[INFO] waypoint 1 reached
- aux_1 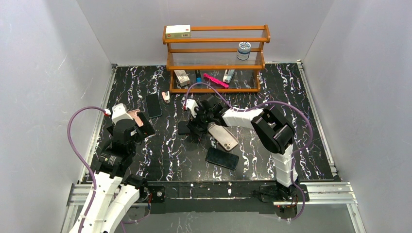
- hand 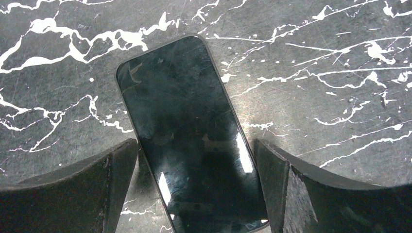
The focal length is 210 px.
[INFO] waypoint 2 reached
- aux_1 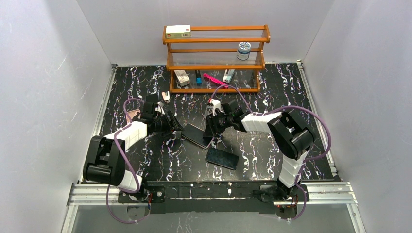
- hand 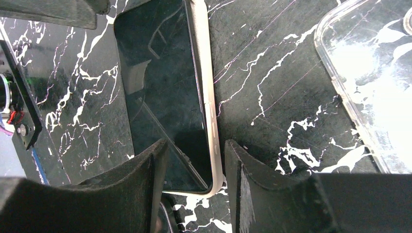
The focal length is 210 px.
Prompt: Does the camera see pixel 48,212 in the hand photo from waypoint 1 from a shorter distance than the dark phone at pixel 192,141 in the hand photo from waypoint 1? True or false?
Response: True.

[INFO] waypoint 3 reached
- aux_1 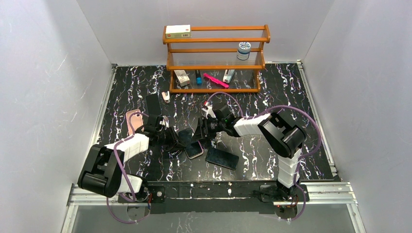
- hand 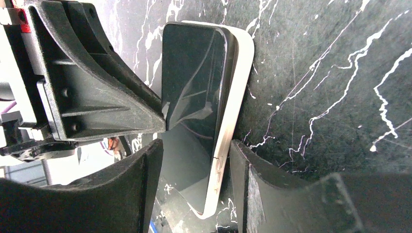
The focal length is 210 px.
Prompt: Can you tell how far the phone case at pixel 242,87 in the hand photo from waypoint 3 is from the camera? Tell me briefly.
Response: Approximately 128 millimetres.

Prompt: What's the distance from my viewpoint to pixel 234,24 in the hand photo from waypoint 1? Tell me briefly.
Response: Around 154 millimetres.

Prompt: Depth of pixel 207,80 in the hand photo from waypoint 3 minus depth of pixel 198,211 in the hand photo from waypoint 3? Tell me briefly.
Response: Approximately -42 millimetres.

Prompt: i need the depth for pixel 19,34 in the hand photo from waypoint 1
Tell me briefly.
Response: Somewhere near 164 millimetres.

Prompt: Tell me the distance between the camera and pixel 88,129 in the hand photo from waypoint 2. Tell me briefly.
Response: It's 249 millimetres away.

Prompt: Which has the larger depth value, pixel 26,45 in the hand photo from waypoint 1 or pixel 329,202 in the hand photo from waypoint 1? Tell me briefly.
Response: Pixel 26,45 in the hand photo from waypoint 1.

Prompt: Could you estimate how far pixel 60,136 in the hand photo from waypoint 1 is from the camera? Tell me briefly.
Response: Depth: 161 millimetres.

